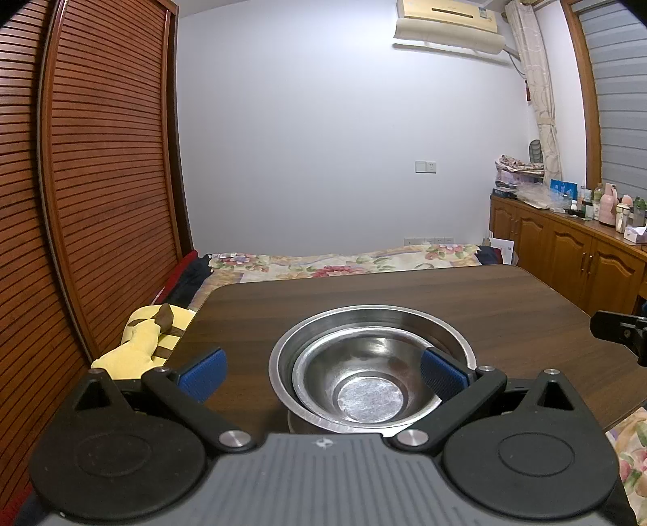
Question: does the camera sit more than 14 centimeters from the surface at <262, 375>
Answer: yep

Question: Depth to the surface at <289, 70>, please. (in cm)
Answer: 177.7 centimeters, roughly.

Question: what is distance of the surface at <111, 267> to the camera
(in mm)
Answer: Roughly 779 millimeters.

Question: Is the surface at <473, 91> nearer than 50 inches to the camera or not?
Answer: nope

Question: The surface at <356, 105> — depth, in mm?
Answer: 1897 millimeters or so.

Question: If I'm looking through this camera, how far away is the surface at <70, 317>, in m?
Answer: Close to 0.590 meters.

